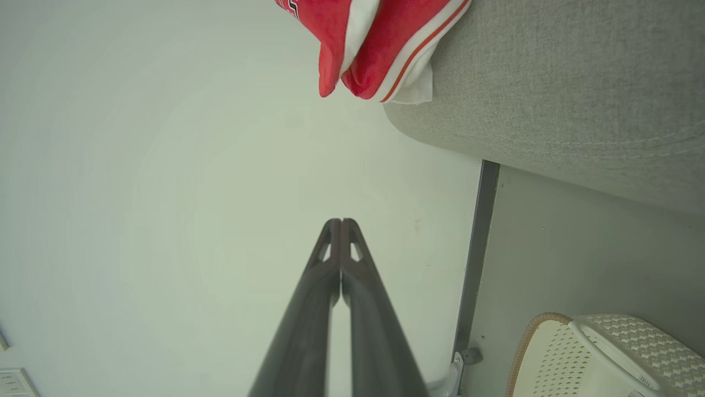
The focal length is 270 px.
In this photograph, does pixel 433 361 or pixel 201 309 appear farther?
pixel 433 361

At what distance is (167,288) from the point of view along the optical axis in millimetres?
667

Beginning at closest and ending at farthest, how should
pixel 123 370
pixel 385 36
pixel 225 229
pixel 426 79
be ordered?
1. pixel 385 36
2. pixel 426 79
3. pixel 225 229
4. pixel 123 370

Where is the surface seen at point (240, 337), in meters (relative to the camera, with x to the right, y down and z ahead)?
(-0.328, 0.345, 0.767)

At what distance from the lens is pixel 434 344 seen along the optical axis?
89.0cm

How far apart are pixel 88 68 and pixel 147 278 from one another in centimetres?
46.4

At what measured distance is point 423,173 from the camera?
652 mm

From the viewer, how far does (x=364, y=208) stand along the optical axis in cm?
66.5

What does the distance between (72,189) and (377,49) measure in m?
0.702

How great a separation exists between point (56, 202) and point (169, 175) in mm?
251

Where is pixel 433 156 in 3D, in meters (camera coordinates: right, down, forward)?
(0.187, -0.145, 0.638)

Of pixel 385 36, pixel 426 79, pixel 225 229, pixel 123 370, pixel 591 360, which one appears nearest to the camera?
pixel 385 36

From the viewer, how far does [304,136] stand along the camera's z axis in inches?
22.81

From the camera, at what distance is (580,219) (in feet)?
1.572

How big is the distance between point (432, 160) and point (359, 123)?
196 mm

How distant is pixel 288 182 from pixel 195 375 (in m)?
0.679

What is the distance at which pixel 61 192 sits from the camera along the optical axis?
1.758ft

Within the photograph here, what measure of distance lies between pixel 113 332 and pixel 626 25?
3.389 ft

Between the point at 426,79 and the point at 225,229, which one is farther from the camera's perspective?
the point at 225,229

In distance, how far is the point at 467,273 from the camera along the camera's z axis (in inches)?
31.14

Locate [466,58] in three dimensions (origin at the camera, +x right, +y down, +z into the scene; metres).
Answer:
(0.087, -0.124, 0.207)

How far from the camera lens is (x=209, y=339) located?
751 millimetres

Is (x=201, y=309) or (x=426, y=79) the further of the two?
(x=201, y=309)
